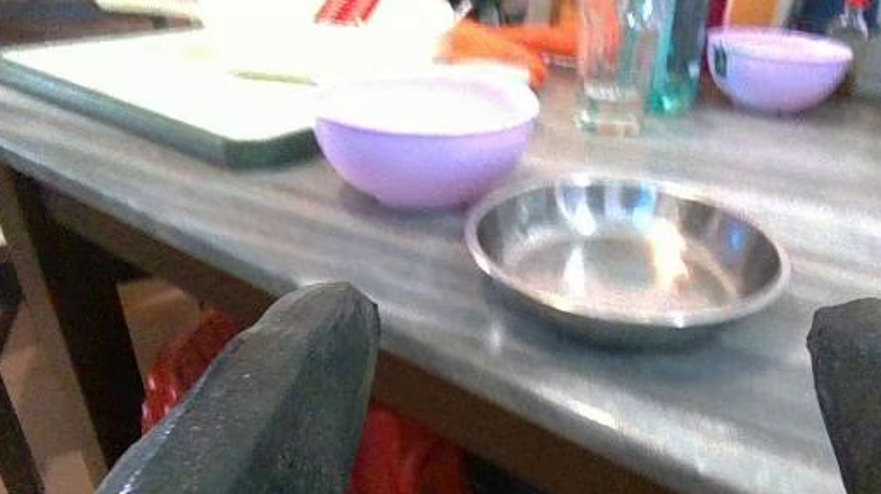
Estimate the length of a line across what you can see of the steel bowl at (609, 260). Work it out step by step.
Physical size ≈ 14.4 cm
Edge pixels: (469, 251), (787, 273)
Size in pixels = √((787 - 469)² + (273 - 251)²) = 319 px
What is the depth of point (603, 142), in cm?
57.9
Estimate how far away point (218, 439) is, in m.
0.062
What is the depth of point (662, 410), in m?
0.272
